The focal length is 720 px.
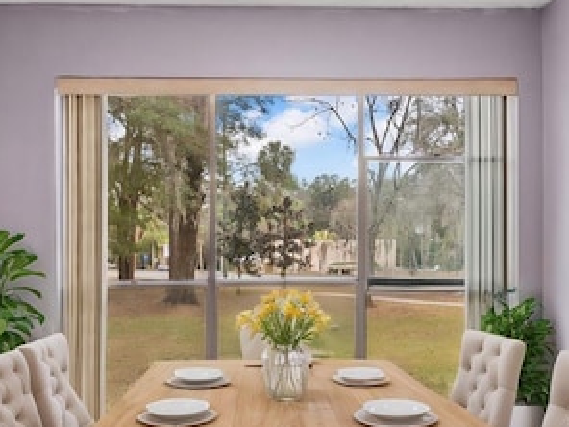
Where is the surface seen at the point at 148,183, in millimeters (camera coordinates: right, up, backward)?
(-1207, 258, -6546)

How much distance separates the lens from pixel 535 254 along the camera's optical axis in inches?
169

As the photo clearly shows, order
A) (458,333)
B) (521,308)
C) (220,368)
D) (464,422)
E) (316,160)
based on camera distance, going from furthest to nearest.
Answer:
(316,160), (458,333), (521,308), (220,368), (464,422)

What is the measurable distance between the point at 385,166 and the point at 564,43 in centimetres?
134

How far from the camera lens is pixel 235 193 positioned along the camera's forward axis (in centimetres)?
608

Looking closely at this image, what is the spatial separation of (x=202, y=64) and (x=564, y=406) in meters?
2.92

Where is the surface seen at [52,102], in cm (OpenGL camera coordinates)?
(-133, 63, -428)

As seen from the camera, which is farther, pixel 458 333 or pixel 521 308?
pixel 458 333

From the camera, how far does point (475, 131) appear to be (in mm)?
4494

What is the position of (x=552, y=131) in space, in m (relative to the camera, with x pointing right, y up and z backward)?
(1.57, 0.47, -4.17)

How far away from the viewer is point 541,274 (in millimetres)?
4289

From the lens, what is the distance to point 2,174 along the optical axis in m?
4.24

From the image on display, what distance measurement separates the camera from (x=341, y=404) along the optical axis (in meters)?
2.31

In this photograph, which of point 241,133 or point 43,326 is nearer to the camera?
point 43,326

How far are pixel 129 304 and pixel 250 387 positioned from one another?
5.24m

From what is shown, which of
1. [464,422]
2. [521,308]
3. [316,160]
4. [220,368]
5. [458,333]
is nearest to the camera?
[464,422]

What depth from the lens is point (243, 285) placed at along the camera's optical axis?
4.55 metres

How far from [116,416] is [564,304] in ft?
9.02

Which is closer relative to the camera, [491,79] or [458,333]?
[491,79]

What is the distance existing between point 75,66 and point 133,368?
4000 millimetres

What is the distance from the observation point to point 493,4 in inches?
167

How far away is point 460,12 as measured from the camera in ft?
14.2

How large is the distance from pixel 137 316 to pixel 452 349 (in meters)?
3.27
